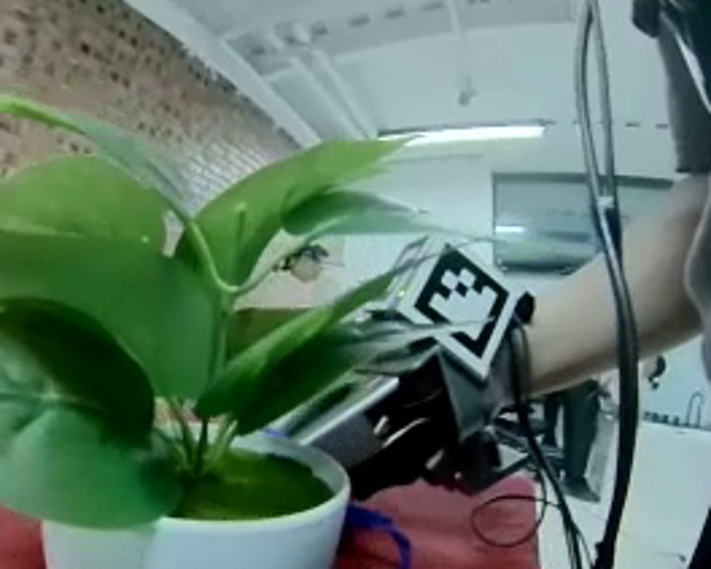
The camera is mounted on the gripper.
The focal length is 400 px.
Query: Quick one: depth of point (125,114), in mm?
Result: Around 1859 mm
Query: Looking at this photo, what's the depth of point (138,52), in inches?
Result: Around 77.8 in
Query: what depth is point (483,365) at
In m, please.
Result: Around 0.272 m
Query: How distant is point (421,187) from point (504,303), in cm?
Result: Around 475.8 cm
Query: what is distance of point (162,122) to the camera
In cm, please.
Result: Around 212.8 cm
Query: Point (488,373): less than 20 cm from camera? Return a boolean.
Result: False
